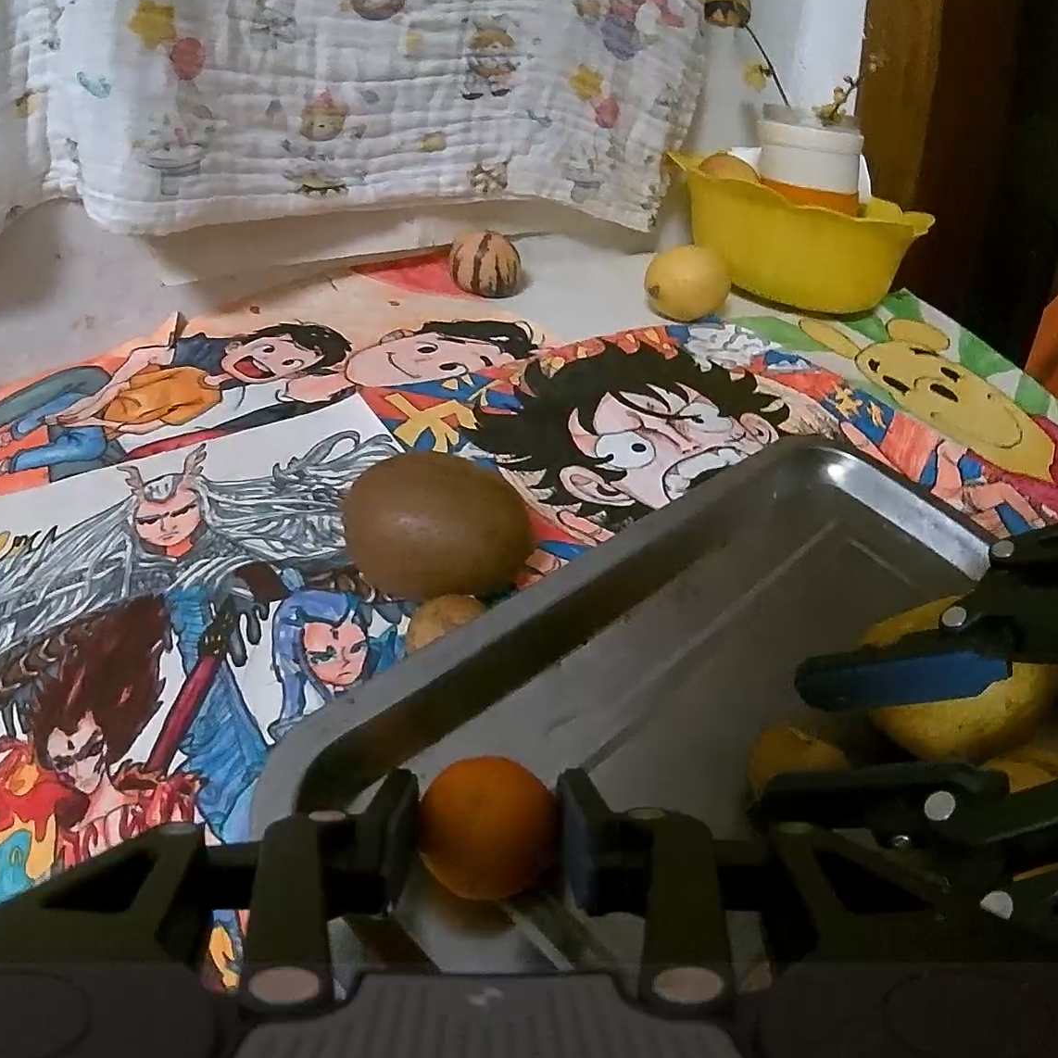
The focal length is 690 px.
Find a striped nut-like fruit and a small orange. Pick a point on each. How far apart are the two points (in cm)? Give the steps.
Striped nut-like fruit: at (482, 258), depth ~ 42.9 cm
Small orange: at (487, 819), depth ~ 14.7 cm
Difference across the image ~ 29.3 cm
Depth difference = 42.9 - 14.7 = 28.2 cm
Total distance = sqrt(difference across the image**2 + depth difference**2) = sqrt(29.3**2 + 28.2**2) = 40.7 cm
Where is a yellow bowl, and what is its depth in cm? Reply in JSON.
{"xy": [812, 258], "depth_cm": 41.2}
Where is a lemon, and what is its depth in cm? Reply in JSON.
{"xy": [688, 280], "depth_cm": 40.6}
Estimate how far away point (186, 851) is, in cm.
9.1
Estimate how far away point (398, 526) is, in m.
0.22
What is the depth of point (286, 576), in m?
0.25
